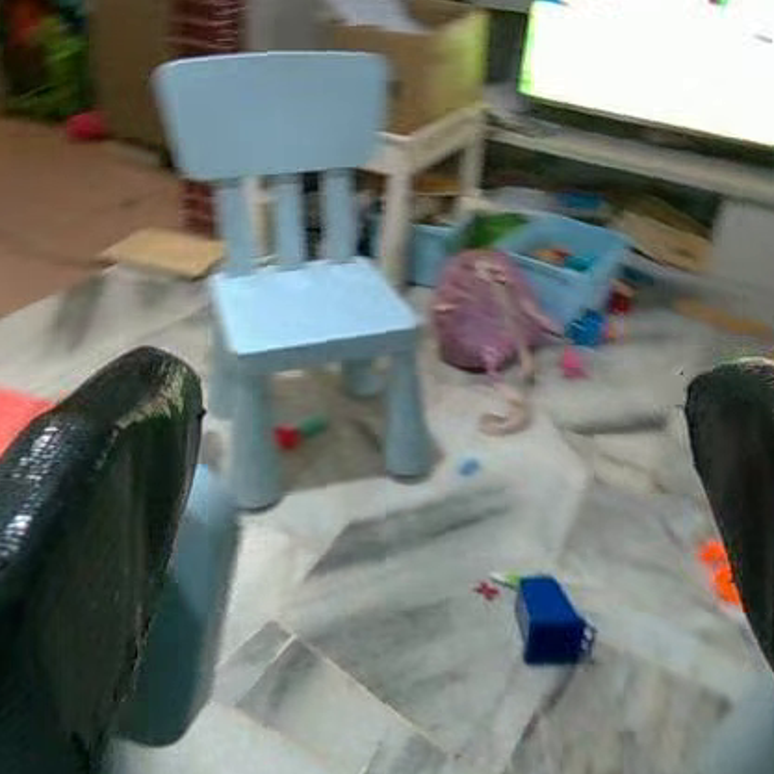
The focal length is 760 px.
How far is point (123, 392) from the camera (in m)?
0.081
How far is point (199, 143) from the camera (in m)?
1.229
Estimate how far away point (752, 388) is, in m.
0.087
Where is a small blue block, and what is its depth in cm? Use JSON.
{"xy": [548, 619], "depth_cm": 100.7}
